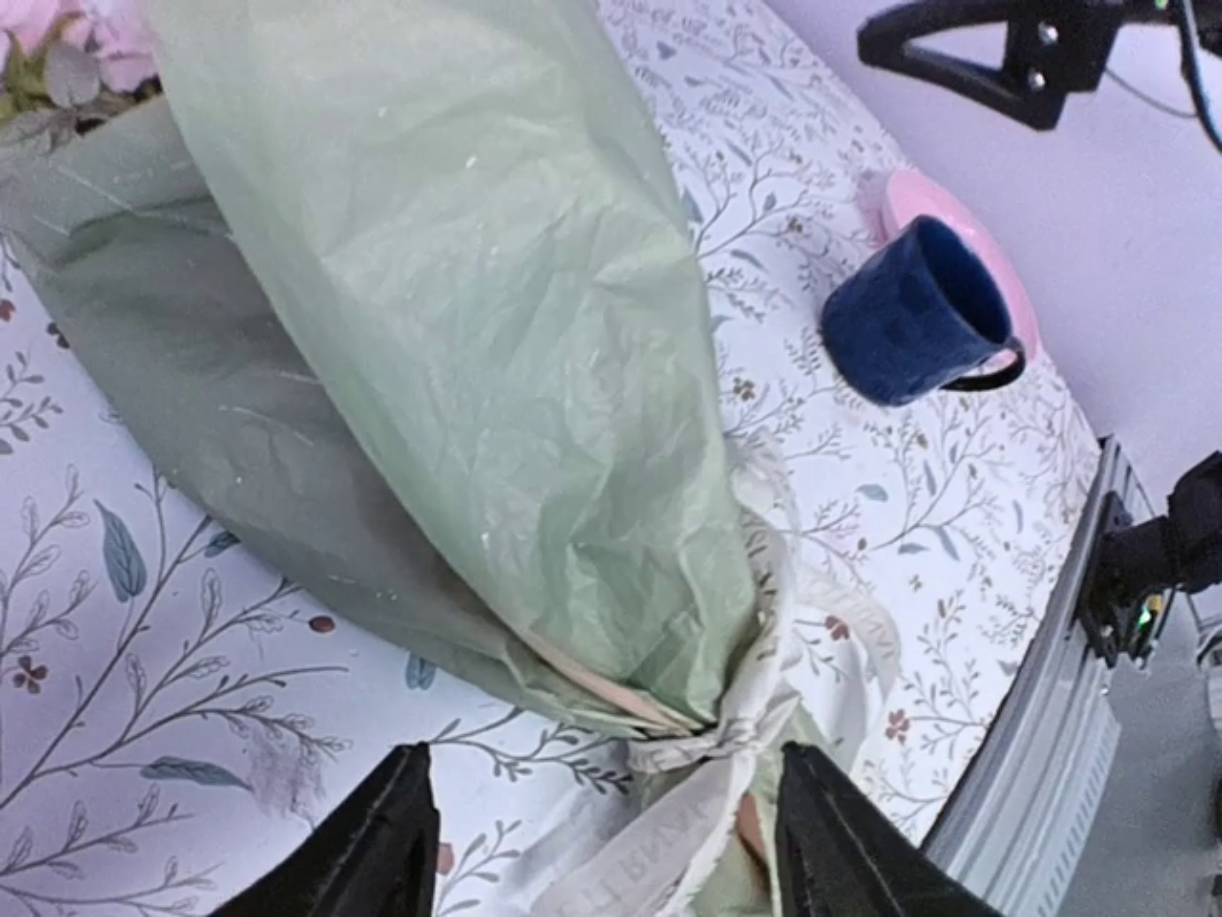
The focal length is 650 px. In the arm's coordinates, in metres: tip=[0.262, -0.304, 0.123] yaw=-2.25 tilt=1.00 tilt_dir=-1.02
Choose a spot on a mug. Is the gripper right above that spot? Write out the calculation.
Mug: at (919, 319)
Going straight down, the gripper lands at: (440, 762)
Offset right in the picture ≈ 0.205 m
Offset up in the picture ≈ 0.201 m
Picture right, in the arm's axes = (cos(yaw), sin(yaw)) = (cos(-2.25), sin(-2.25)) = (-0.628, -0.778)
Picture up, in the arm's axes = (-sin(yaw), cos(yaw)) = (0.778, -0.628)
Move = offset right × picture right + offset up × picture up = 0.205 × (-0.628, -0.778) + 0.201 × (0.778, -0.628) = (0.028, -0.286) m
Target = tip + move = (0.262, -0.304) + (0.028, -0.286) = (0.290, -0.590) m
Distance to move = √(0.028² + (-0.286)²) = 0.287 m
Lined up (within 0.02 m)? 0.287 ≥ 0.02, so no
